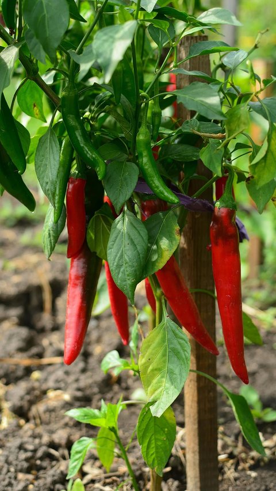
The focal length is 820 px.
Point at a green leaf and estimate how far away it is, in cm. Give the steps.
Pixel: (170, 362)
Edge pixels: (158, 416), (169, 318)
Size in the image = √((169 - 158)² + (416 - 318)²) = 99 px
Real size ≈ 8.1 cm
Depth = focal length · real size / size in the image = 820 · 8.1 / 99 = 67.1 cm
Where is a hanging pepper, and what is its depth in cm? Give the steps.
Pixel: (229, 277)
Edge pixels: (227, 164), (244, 382)
Size in the image = √((244 - 227)² + (382 - 164)²) = 219 px
Real size ≈ 18.2 cm
Depth = focal length · real size / size in the image = 820 · 18.2 / 219 = 68.1 cm
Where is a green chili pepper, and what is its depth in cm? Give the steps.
Pixel: (151, 163)
Edge pixels: (145, 105), (164, 200)
Size in the image = √((164 - 145)² + (200 - 105)²) = 97 px
Real size ≈ 7.5 cm
Depth = focal length · real size / size in the image = 820 · 7.5 / 97 = 63.4 cm
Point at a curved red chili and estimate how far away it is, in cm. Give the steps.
Pixel: (75, 215)
Edge pixels: (75, 255), (76, 178)
Size in the image = √((76 - 75)² + (255 - 178)²) = 77 px
Real size ≈ 6.5 cm
Depth = focal length · real size / size in the image = 820 · 6.5 / 77 = 69.2 cm
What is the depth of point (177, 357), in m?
0.68
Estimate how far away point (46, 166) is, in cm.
64.2
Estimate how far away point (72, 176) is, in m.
0.69
